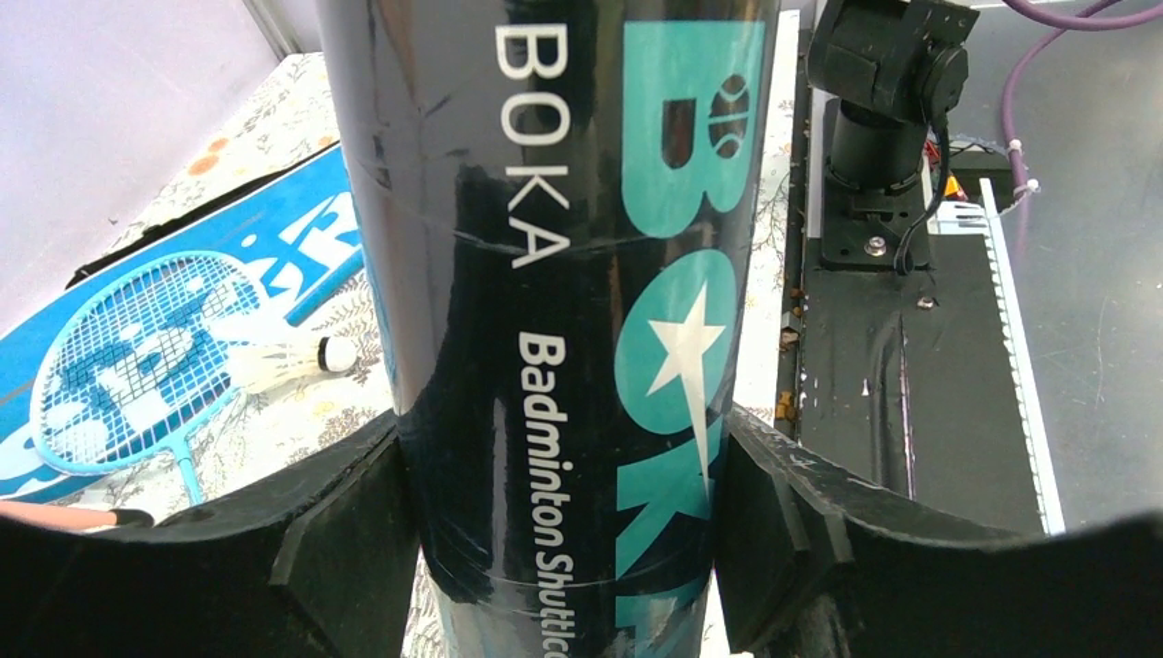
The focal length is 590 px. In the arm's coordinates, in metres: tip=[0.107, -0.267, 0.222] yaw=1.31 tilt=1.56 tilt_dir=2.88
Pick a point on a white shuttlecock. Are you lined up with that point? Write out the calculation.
White shuttlecock: at (264, 363)
Going straight down, the gripper lands at: (662, 616)
Error right in the picture ≈ -0.273 m
Error up in the picture ≈ 0.176 m
Picture right, in the arm's axes = (cos(yaw), sin(yaw)) = (cos(1.31), sin(1.31)) = (0.258, 0.966)
Picture up, in the arm's axes = (-sin(yaw), cos(yaw)) = (-0.966, 0.258)
Move = error right × picture right + error up × picture up = -0.273 × (0.258, 0.966) + 0.176 × (-0.966, 0.258) = (-0.240, -0.218) m
Target = tip + move = (0.107, -0.267) + (-0.240, -0.218) = (-0.133, -0.485) m
Length of the move = √((-0.240)² + (-0.218)²) = 0.324 m
Lined up (within 0.02 m)? 0.324 ≥ 0.02, so no
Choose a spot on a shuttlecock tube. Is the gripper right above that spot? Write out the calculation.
Shuttlecock tube: at (550, 122)
Going straight down, the gripper lands at: (662, 616)
Error right in the picture ≈ 0.018 m, ignoring height (the point only appears left of the landing spot because of the viewpoint)
Error up in the picture ≈ -0.021 m, ignoring height (the point only appears above the landing spot because of the viewpoint)
Picture right, in the arm's axes = (cos(yaw), sin(yaw)) = (cos(1.31), sin(1.31)) = (0.258, 0.966)
Picture up, in the arm's axes = (-sin(yaw), cos(yaw)) = (-0.966, 0.258)
Move = error right × picture right + error up × picture up = 0.018 × (0.258, 0.966) + (-0.021) × (-0.966, 0.258) = (0.025, 0.012) m
Target = tip + move = (0.107, -0.267) + (0.025, 0.012) = (0.132, -0.255) m
Length of the move = √(0.025² + 0.012²) = 0.028 m
Lined up (within 0.02 m)? 0.028 ≥ 0.02, so no
